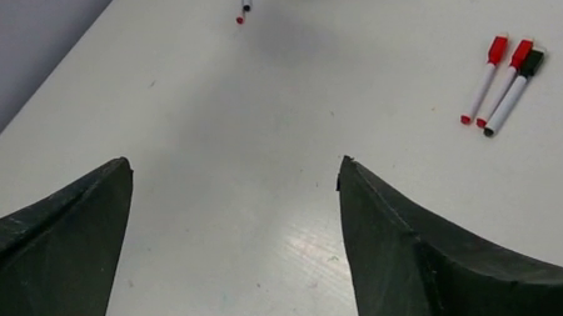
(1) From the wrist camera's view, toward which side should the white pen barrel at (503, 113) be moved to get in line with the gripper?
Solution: Left
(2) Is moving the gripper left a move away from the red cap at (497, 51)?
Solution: Yes
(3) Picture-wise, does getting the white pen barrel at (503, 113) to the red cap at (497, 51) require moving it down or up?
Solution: Up
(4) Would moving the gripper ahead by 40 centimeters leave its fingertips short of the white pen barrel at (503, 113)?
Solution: No
